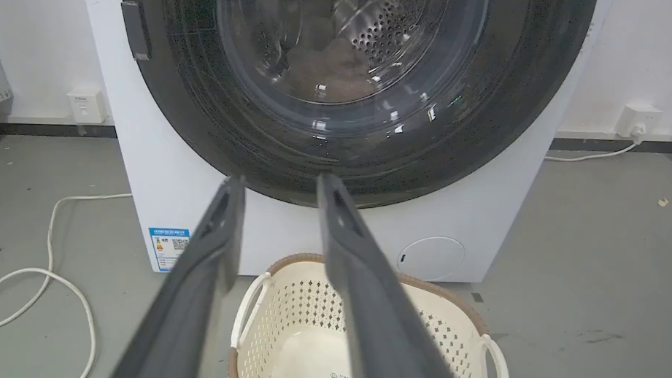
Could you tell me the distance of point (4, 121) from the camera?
0.984 meters

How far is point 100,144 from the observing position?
1020 millimetres

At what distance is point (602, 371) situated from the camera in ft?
2.081

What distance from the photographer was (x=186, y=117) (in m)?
0.423

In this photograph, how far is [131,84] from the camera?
418 millimetres

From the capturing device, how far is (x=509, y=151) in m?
0.534

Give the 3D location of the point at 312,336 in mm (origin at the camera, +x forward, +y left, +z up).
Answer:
(610, 41, -244)

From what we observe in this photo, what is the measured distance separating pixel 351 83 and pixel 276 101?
107mm

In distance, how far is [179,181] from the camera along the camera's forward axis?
0.516 metres

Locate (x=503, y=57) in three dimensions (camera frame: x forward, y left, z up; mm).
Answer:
(408, -184, 145)

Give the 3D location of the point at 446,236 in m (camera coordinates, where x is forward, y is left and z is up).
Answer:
(0.629, -0.181, -0.078)

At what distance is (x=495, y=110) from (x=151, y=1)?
404 millimetres

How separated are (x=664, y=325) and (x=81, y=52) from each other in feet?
4.834

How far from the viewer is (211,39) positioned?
400mm

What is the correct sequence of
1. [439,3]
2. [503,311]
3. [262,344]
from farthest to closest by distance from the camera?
[503,311] → [262,344] → [439,3]

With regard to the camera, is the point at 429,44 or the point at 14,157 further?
the point at 14,157

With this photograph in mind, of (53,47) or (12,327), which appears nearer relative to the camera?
(12,327)

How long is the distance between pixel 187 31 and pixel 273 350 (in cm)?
47.6

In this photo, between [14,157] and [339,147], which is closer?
[339,147]

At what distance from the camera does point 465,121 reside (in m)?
0.445

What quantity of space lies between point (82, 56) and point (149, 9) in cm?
79.0

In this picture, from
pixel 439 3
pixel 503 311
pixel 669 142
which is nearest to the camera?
pixel 439 3

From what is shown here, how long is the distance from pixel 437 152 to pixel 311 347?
369 millimetres
